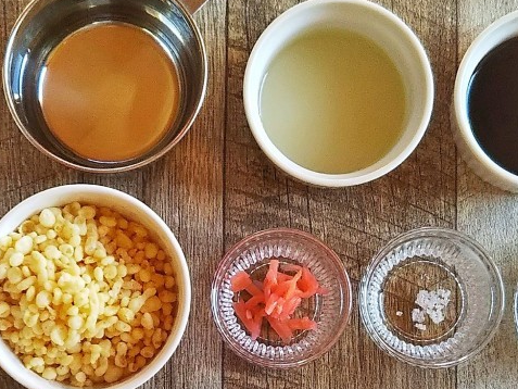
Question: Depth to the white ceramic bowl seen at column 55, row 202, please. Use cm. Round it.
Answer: 45

